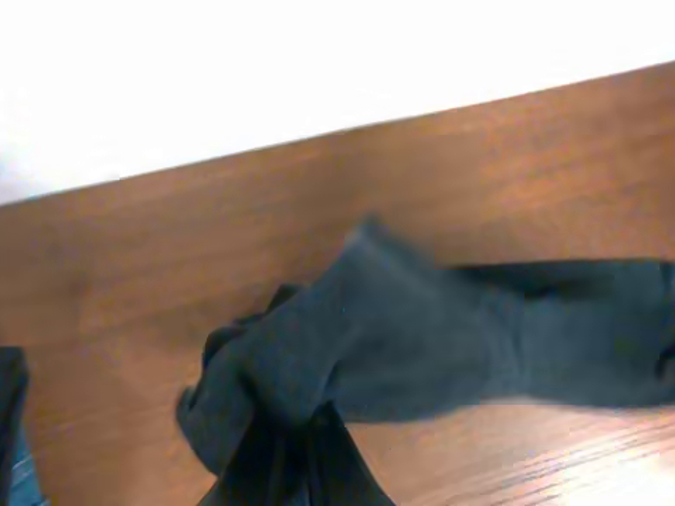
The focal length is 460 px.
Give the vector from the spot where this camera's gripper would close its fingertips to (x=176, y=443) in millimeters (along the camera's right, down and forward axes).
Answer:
(-136, 137, 302)

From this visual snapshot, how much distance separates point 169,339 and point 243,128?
0.734 feet

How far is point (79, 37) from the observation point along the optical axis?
29.8cm

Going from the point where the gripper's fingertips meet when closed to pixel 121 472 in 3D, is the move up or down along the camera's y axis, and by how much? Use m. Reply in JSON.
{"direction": "down", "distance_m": 0.158}

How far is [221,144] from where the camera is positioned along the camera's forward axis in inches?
18.75

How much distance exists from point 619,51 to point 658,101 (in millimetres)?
104

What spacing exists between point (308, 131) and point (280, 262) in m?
0.153

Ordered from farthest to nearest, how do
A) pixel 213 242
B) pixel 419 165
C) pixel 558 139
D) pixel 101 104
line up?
pixel 558 139 → pixel 419 165 → pixel 213 242 → pixel 101 104

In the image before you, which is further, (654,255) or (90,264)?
(654,255)

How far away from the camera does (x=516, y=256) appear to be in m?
0.520

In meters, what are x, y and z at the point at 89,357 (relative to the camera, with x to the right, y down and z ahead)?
(-0.232, 0.098, 0.407)

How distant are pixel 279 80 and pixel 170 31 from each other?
11.5 cm

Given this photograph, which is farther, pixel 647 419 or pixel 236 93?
pixel 647 419

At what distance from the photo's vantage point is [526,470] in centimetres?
44.4

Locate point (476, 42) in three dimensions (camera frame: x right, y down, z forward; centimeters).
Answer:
(13.7, -20.9, 46.5)

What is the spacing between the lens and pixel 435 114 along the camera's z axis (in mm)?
566

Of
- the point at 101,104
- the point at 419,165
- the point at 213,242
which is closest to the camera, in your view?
the point at 101,104

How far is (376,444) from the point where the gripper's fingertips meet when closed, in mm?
365

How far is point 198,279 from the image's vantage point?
1.474 feet

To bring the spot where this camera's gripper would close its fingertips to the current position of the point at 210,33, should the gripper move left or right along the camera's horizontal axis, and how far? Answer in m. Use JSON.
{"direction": "left", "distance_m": 0.087}

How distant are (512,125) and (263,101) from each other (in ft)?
1.053

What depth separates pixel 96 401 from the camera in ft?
1.298

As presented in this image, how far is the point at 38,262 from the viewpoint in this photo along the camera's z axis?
0.427 m

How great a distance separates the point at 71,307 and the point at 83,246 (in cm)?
6.2

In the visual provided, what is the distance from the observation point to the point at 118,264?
1.443 feet

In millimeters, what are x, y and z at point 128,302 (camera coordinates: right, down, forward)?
(-204, 49, 430)

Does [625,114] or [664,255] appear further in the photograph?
[625,114]
